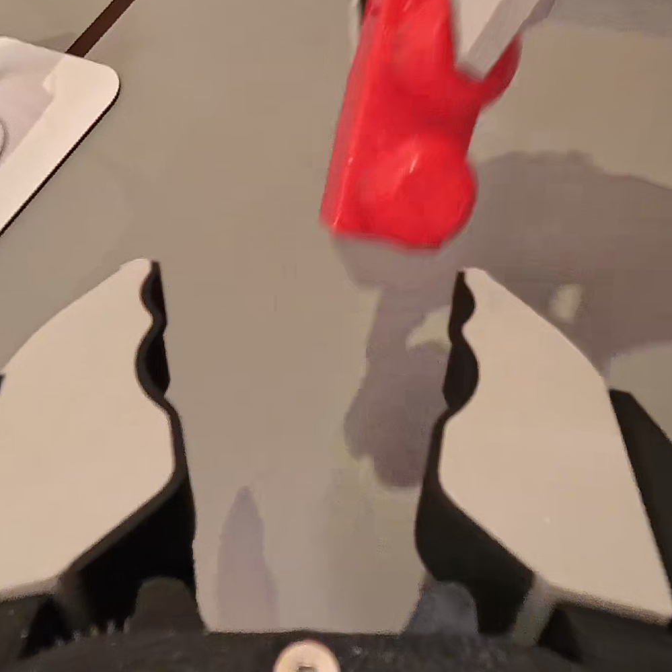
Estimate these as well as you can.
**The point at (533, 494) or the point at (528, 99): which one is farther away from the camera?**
The point at (528, 99).

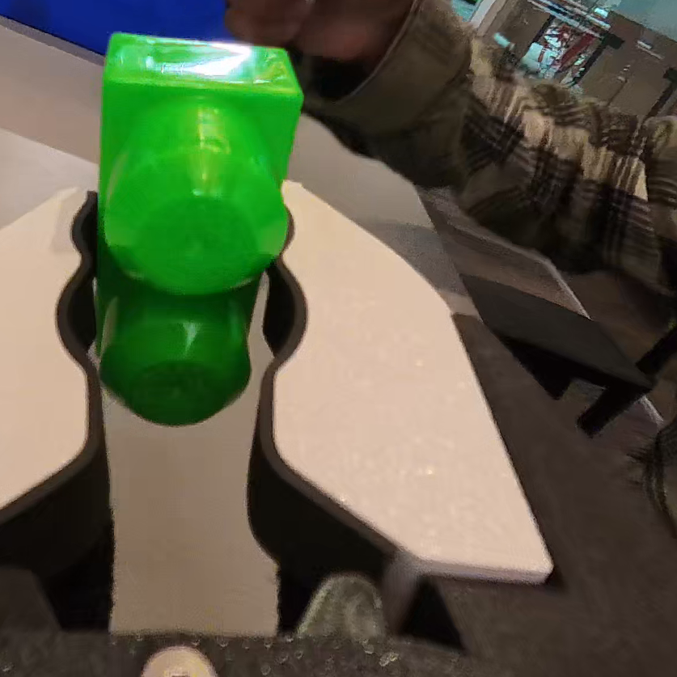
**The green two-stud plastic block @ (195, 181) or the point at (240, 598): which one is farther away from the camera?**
The point at (240, 598).

